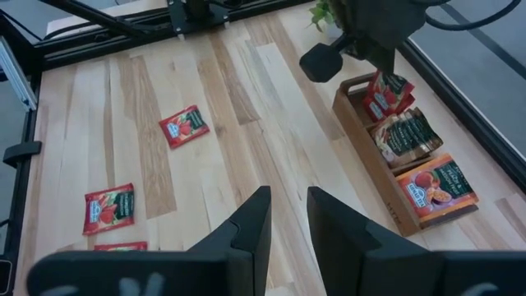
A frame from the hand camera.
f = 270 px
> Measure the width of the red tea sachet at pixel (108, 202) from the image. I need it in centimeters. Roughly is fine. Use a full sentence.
Side to side, the width of the red tea sachet at pixel (108, 202) is about 7 centimeters.
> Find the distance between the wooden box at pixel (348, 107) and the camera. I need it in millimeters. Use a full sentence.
The wooden box at pixel (348, 107) sits 423 millimeters from the camera.
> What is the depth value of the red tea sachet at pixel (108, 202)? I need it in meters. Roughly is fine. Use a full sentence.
From the viewpoint of this photo, the red tea sachet at pixel (108, 202) is 0.41 meters away.
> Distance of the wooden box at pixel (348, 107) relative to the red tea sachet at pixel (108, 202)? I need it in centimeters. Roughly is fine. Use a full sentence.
The distance separating the red tea sachet at pixel (108, 202) and the wooden box at pixel (348, 107) is roughly 40 centimeters.
